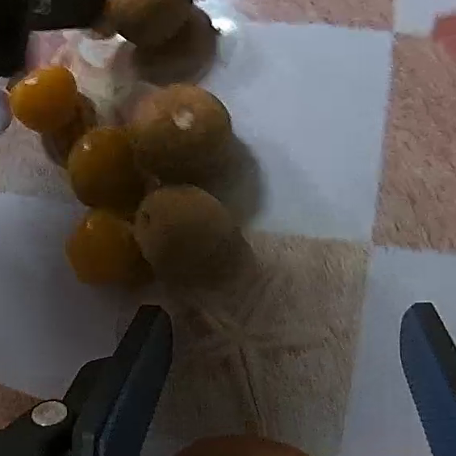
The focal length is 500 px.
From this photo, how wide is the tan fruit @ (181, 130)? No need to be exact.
From the image, the width of the tan fruit @ (181, 130) is estimated at 25mm.

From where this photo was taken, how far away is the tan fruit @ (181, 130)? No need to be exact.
The tan fruit @ (181, 130) lies at roughly 117mm from the camera.

